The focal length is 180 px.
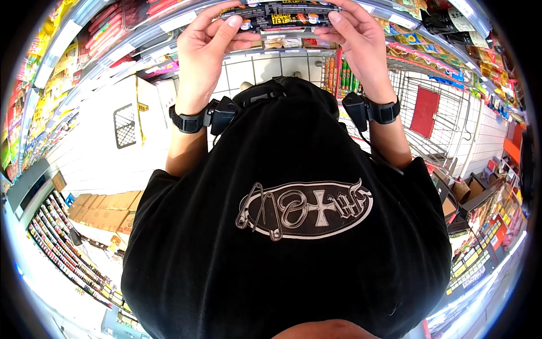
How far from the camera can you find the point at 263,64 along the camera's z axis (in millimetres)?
1137

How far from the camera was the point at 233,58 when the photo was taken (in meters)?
1.05

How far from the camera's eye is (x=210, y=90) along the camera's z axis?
0.21m

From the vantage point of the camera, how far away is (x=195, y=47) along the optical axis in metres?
0.16

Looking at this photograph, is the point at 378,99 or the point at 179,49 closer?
the point at 179,49

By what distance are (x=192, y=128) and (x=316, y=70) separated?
122.0 cm

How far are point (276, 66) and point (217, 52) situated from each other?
1.17 m

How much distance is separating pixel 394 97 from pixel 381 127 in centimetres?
5.8

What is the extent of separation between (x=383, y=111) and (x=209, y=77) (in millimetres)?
246

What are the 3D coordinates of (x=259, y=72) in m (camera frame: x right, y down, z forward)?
(-0.064, -0.719, 1.160)

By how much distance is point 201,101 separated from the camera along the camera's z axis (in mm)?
218

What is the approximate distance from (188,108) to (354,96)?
245mm

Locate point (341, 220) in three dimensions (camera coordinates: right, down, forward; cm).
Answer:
(7.0, 5.0, 15.2)

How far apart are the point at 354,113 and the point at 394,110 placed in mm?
67

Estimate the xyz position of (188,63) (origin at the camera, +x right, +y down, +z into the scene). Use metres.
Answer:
(-0.094, -0.125, 0.164)

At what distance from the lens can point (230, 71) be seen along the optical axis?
1165 mm

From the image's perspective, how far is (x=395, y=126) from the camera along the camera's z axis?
0.22 meters

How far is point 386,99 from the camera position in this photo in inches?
7.87

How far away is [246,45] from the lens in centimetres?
17.5
